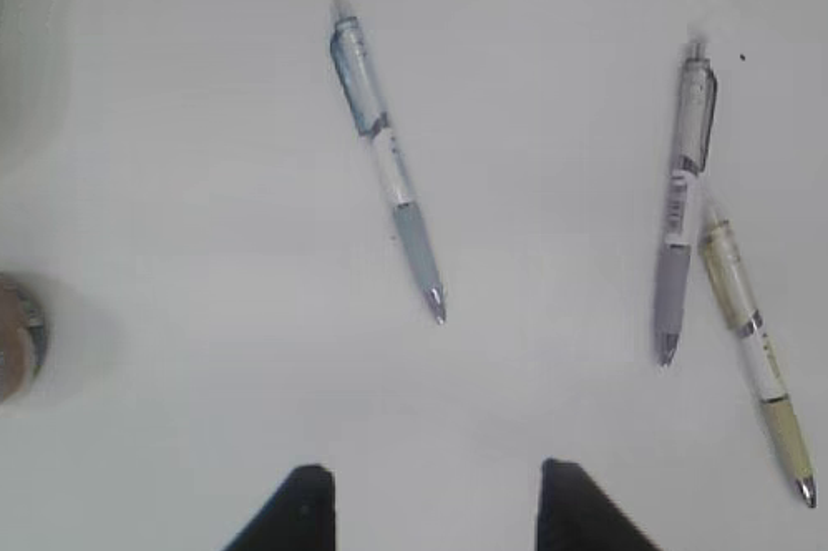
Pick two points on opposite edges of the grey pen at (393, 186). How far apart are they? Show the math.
True size ≈ 14.7 cm
Edge pixels: (333, 2), (437, 321)
Apparent size = √((437 − 333)² + (321 − 2)²) = 336 px
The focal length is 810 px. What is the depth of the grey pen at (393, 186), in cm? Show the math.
Distance from the camera = focal length × true size ÷ apparent size = 810 × 14.7 ÷ 336 = 35.4 cm
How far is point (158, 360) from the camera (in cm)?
35.8
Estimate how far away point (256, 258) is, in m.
0.359
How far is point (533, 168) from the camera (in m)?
0.365
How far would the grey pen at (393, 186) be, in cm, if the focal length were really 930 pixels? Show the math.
Distance from the camera = focal length × true size ÷ apparent size = 930 × 14.7 ÷ 336 = 40.7 cm
